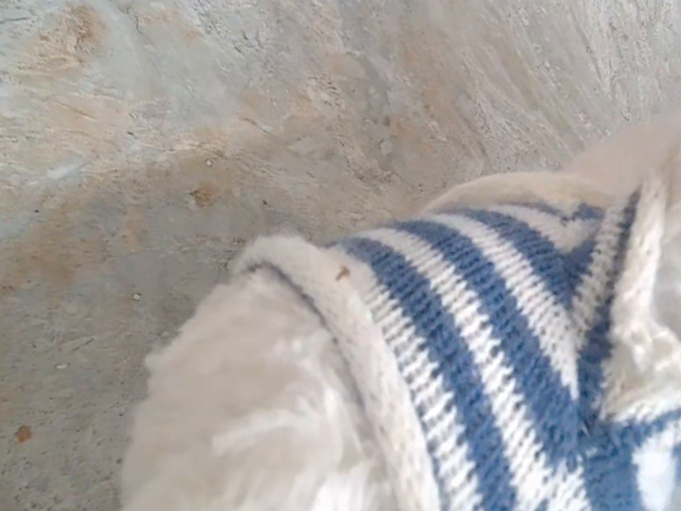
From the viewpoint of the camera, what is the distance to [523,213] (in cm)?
11.9

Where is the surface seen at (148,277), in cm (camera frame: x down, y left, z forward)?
(0.7, 5.8, 21.0)

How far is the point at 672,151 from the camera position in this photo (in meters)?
0.106

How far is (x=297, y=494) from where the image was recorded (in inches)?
3.30

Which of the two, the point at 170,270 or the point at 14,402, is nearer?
the point at 14,402

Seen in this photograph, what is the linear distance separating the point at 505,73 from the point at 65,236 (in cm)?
23.0

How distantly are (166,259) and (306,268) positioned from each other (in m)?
0.120

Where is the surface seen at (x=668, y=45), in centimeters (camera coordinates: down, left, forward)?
(-14.2, -24.0, 44.3)

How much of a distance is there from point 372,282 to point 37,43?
16.6 centimetres

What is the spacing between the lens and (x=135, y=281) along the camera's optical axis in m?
0.208

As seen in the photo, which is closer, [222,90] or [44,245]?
[44,245]

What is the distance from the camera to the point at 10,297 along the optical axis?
0.627 feet

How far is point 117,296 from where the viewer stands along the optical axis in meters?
0.204

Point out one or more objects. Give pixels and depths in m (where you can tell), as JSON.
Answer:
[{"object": "teddy bear", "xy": [251, 495]}, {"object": "striped shirt", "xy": [507, 416], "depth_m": 0.093}]

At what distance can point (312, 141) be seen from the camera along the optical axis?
0.258 metres

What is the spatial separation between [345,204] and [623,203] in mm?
154

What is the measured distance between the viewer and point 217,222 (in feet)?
0.746

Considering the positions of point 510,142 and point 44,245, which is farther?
point 510,142
